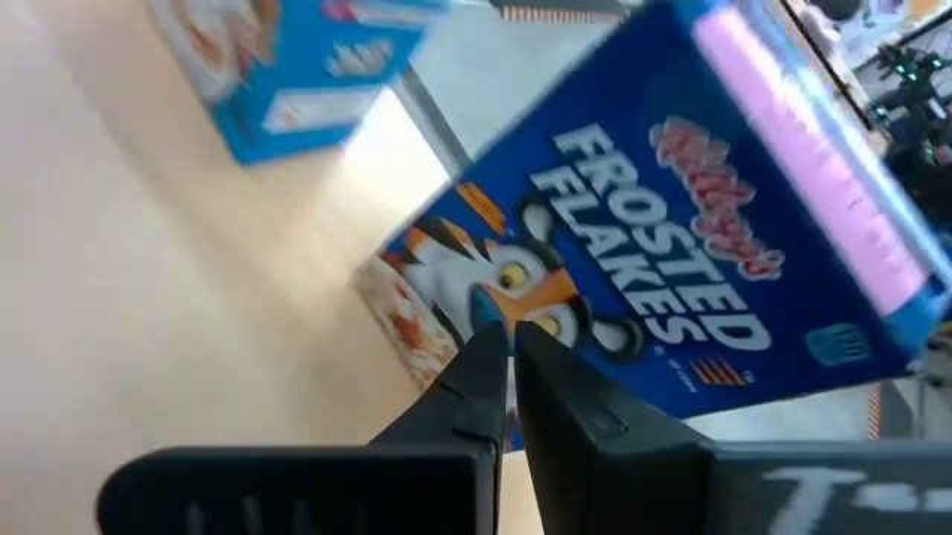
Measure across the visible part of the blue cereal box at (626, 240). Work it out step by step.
Real size ≈ 7.3 cm
Opposite edges: (518, 124), (775, 399)
Apparent size = √((775 − 518)² + (399 − 124)²) = 376 px
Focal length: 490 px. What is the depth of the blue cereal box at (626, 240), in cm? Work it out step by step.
Depth = focal length × real size ÷ apparent size = 490 × 7.3 ÷ 376 = 9.5 cm
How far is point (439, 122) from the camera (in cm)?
171.4
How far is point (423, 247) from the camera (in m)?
0.132
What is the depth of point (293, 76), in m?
0.124
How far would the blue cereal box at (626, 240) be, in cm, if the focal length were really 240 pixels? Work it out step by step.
Depth = focal length × real size ÷ apparent size = 240 × 7.3 ÷ 376 = 4.7 cm
